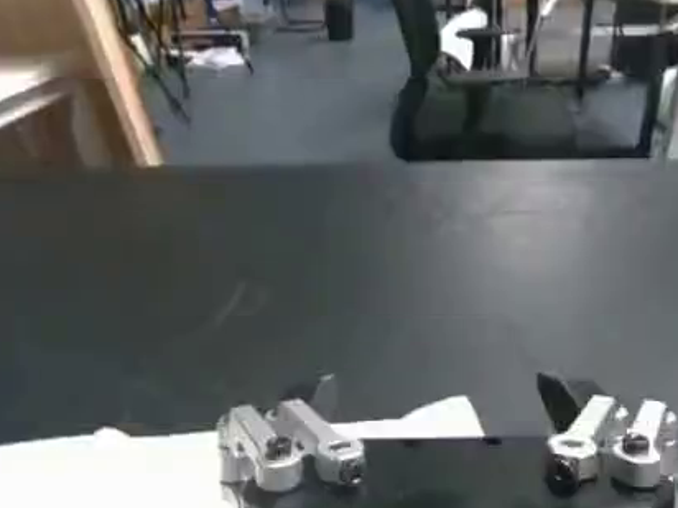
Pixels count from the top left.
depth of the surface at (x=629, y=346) 0.3 meters.
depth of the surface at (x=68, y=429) 0.3 meters.
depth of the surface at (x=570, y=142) 1.5 meters.
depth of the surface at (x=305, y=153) 2.9 meters.
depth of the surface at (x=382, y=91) 3.7 meters.
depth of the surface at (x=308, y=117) 3.3 meters.
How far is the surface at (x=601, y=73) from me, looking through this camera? 3.4 meters.
